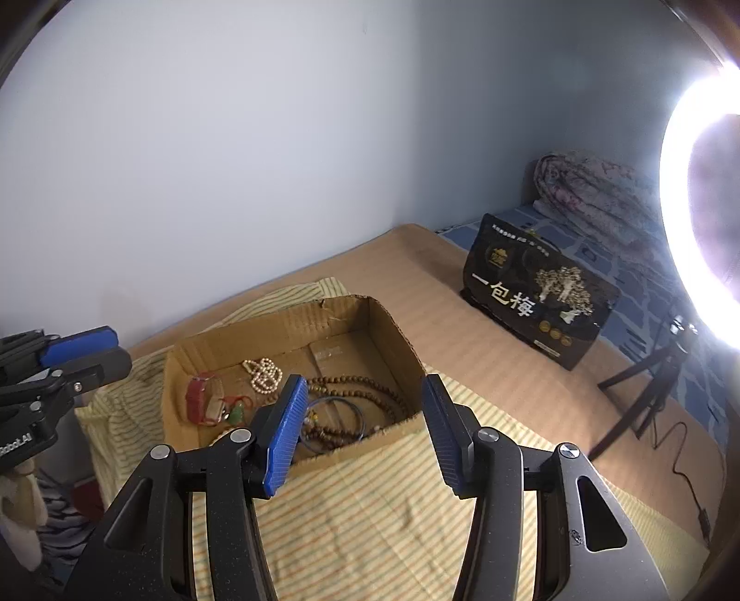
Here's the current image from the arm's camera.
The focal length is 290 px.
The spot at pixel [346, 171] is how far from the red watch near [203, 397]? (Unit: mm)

413

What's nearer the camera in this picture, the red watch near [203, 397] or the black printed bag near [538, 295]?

red watch

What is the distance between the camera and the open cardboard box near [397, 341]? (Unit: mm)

306

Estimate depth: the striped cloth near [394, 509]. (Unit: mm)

215

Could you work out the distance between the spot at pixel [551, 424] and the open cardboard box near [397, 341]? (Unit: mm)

226

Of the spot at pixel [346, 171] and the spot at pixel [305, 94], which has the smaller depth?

spot at pixel [305, 94]

